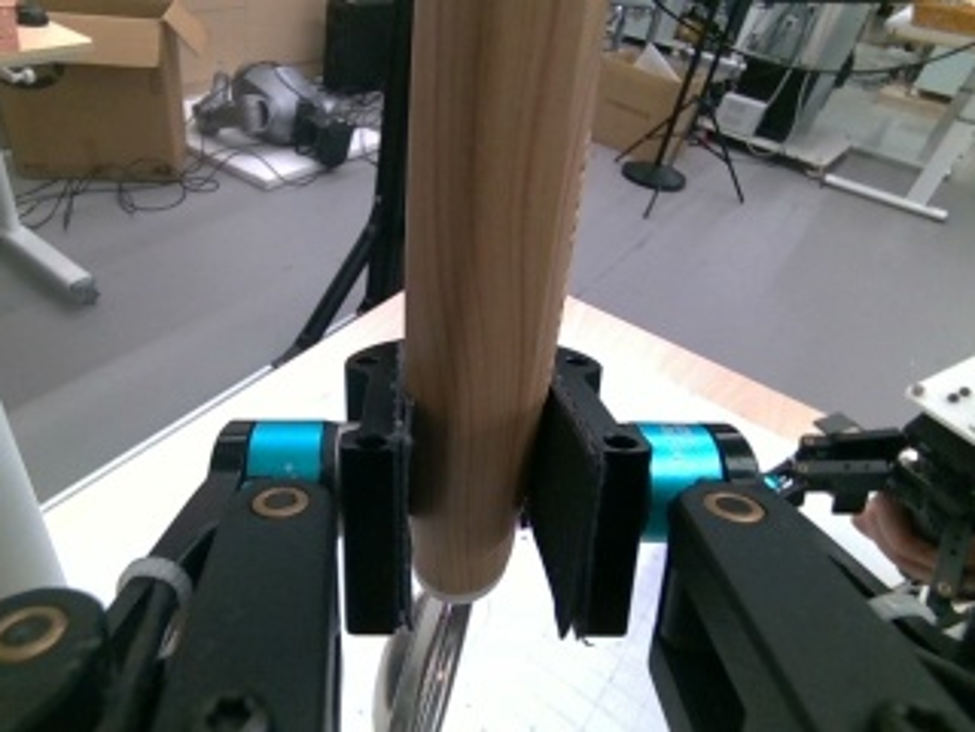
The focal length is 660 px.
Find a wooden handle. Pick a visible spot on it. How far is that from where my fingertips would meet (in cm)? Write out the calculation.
Where the fingertips would meet: at (463, 402), depth: about 11.2 cm
Wooden handle: at (504, 53), depth: about 6.5 cm
Ahead = object depth - fingertip depth = 6.5 - 11.2 = -4.7 cm
Right of the fingertips: about 0.0 cm
Down from the fingertips: about -3.7 cm
Distance = sqrt(ahead^2 + right^2 + down^2) = sqrt((-4.7)^2 + 0.0^2 + (-3.7)^2) = 6.0 cm
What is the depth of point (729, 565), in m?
0.06
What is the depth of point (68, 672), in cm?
5.0
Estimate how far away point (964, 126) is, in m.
2.71
